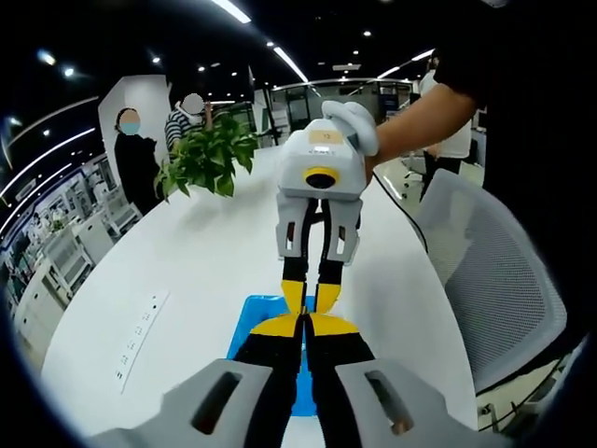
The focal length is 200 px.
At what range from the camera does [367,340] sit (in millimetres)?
240

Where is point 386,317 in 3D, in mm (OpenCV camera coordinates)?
(130, 144, 263)

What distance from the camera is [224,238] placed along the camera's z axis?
1.722 ft

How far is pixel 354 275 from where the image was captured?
0.351 metres

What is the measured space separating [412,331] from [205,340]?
0.334 m

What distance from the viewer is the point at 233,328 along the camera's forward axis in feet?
0.939

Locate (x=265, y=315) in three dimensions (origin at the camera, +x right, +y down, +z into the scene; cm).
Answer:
(-6.1, 14.8, 29.5)

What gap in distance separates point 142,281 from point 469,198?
2.707 feet

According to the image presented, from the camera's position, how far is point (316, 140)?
0.132 m

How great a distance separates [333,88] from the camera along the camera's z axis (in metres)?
4.888

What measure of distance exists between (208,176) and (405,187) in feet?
7.485

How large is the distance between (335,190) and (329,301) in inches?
3.92

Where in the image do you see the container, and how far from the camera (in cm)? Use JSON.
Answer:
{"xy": [247, 318], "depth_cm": 25.8}

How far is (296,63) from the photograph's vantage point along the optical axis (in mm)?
3806

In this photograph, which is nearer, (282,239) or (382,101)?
(282,239)

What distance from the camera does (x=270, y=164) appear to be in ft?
3.748

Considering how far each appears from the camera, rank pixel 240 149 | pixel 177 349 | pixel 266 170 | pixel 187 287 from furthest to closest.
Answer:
1. pixel 266 170
2. pixel 240 149
3. pixel 187 287
4. pixel 177 349

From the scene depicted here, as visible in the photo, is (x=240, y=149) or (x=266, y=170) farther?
(x=266, y=170)
